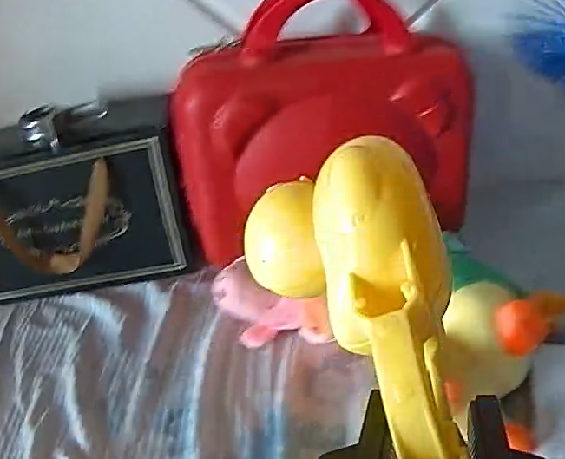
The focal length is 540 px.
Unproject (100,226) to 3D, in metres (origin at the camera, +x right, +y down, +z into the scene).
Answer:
(-0.193, -0.006, 0.538)

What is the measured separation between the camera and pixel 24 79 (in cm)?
56.4

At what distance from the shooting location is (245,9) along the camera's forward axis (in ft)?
1.82

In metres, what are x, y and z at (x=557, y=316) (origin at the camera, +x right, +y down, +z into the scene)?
(0.254, 0.080, 0.445)

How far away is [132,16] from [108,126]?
5.36 inches

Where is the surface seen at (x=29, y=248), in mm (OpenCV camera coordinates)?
(-285, 15, 547)

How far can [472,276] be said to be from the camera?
37.9cm

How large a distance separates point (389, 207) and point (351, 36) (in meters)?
0.42

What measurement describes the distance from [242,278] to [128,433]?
163mm

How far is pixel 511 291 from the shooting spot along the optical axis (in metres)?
0.37

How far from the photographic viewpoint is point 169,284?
0.57 meters

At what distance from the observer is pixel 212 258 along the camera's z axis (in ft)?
1.79

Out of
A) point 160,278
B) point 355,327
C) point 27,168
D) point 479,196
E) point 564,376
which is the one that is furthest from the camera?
point 479,196

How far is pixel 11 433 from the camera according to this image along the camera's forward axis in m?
0.42

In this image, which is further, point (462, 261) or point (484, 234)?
point (484, 234)

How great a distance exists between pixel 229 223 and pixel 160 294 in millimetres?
123

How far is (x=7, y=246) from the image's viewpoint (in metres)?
0.53

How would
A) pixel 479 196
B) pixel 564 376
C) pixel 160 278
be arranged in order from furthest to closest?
pixel 479 196
pixel 160 278
pixel 564 376

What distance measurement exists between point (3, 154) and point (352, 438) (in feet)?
1.44

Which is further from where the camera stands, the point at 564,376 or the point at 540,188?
the point at 540,188

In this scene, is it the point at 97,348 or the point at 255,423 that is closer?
the point at 255,423

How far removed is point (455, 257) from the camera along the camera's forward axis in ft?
1.31

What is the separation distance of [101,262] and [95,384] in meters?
0.14
